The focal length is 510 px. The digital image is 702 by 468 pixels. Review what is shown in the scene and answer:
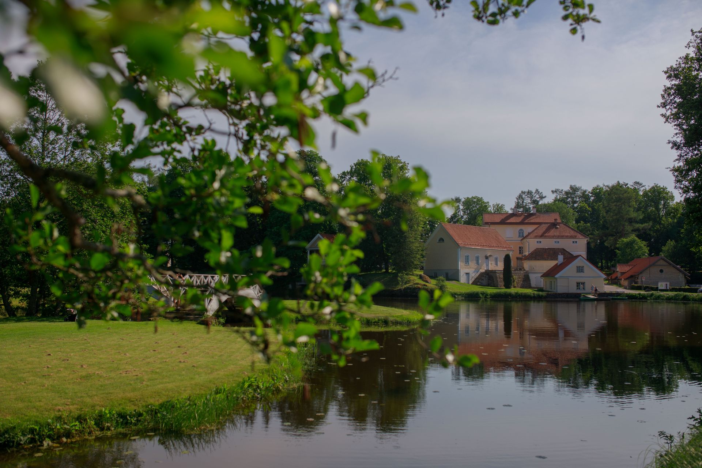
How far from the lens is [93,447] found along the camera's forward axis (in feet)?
23.3

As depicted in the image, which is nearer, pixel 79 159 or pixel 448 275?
pixel 79 159

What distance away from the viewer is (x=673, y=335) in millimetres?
20891

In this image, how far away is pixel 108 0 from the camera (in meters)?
1.26

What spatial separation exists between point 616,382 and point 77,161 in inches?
771

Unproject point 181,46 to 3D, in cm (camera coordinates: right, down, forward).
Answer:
(-38, -42, 113)

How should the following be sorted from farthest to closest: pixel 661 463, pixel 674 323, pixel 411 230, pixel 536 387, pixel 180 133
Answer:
1. pixel 411 230
2. pixel 674 323
3. pixel 536 387
4. pixel 661 463
5. pixel 180 133

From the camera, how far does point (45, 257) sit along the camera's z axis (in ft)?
9.16

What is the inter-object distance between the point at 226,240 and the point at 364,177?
5088 centimetres

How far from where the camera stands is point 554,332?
21828 mm

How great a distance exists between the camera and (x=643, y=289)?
55656 mm

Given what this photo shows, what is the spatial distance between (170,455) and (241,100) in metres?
6.03

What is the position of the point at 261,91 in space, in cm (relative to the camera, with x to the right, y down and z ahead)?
(-31, -50, 177)

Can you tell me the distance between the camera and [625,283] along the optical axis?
6219cm

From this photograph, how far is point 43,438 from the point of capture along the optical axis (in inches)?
278

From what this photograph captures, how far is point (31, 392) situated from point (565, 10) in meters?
9.40

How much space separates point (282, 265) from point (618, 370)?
46.9ft

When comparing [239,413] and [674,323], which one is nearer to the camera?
[239,413]

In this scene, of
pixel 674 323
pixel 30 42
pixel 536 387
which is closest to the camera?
pixel 30 42

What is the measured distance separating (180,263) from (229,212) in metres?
44.1

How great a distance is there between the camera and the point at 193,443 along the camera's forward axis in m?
7.66

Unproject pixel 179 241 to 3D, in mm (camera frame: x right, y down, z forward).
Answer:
(-1007, 42, 2963)

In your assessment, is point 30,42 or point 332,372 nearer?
point 30,42
